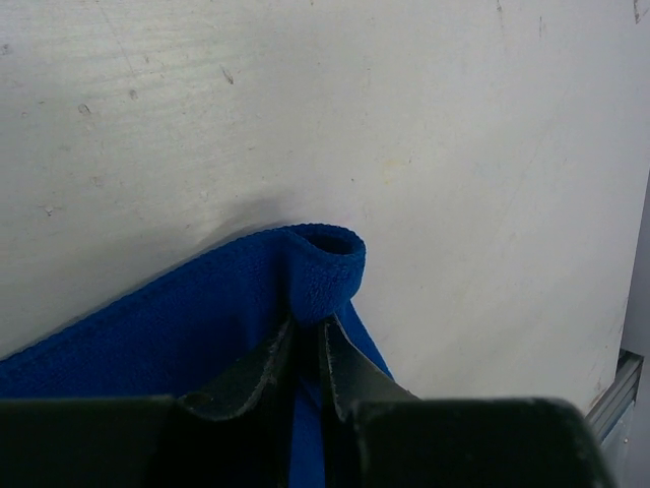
What's the camera depth reading for the point at <516, 347>, in inches? Just the number. 12.0
Quick one: the point at <268, 252> or the point at <67, 87>, which is farther out from the camera? point at <268, 252>
Tell me if the point at <366, 359> is beyond 2 inches from the camera. Yes or no? yes
I'd like the distance from the camera to the point at <324, 304>. Use inches. Just the number. 5.2
The point at <140, 24> — depth, in inches? Just the number. 4.3
Along the viewing direction, how far away is the point at <353, 264>, in inches? Just the number. 5.1
